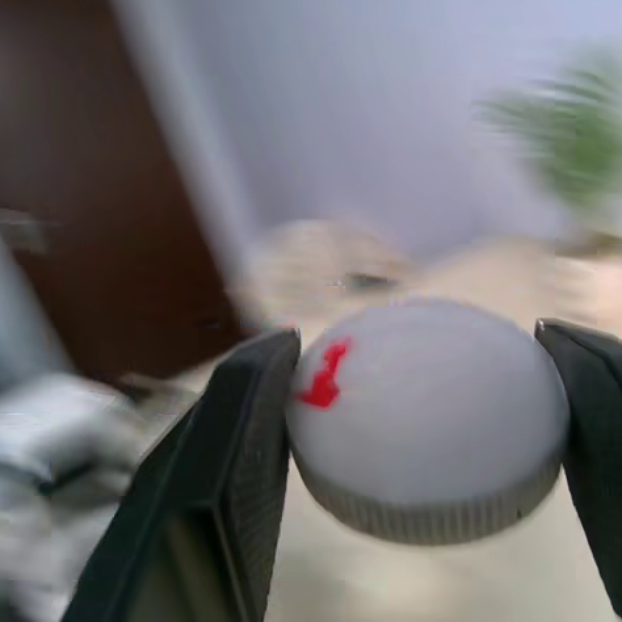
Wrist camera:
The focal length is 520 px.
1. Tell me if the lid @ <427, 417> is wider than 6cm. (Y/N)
N
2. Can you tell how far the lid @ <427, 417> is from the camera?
8.1cm
